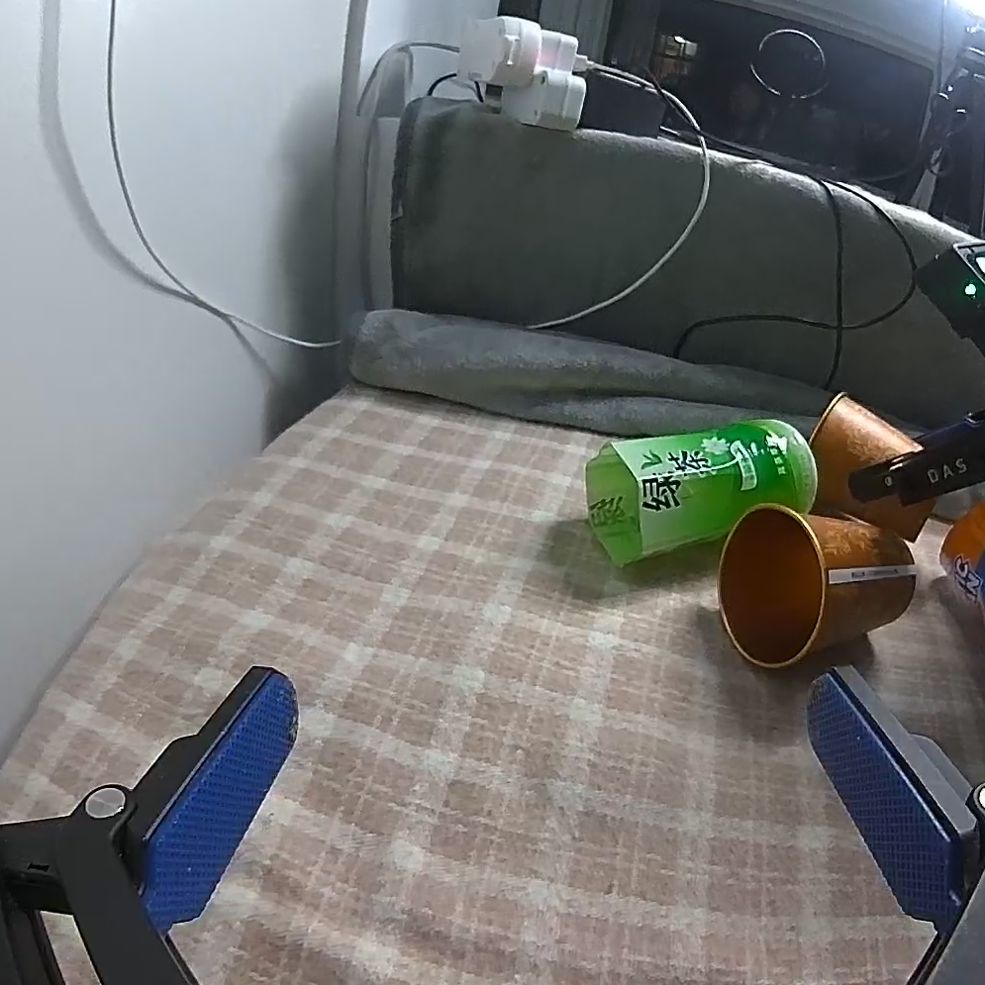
To tow the green bottle at x=693, y=486 closer to the centre of the photo, which side of it should the rope be tied to, right or left?
1) right 2) left
2) left
Which side, left or right, should the arm veer to avoid clipping the green bottle at x=693, y=486?
1) right 2) left
2) left
